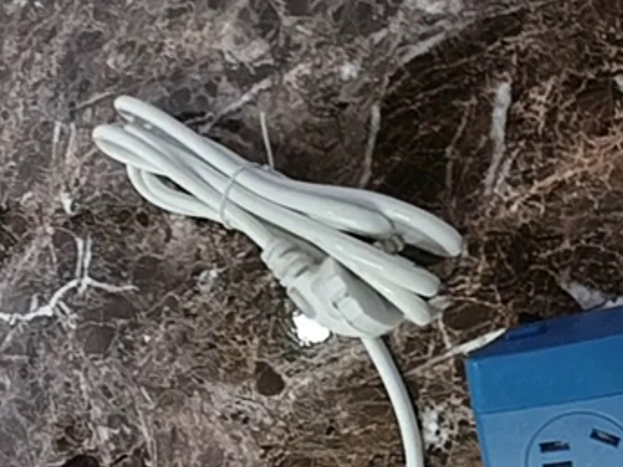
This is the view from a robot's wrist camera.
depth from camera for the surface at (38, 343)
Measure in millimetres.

Around 374 mm.

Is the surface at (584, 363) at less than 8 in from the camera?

Yes.

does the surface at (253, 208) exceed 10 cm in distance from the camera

Yes.

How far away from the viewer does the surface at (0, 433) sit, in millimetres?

411 mm from the camera.

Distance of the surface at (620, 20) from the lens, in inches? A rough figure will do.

8 in from the camera.

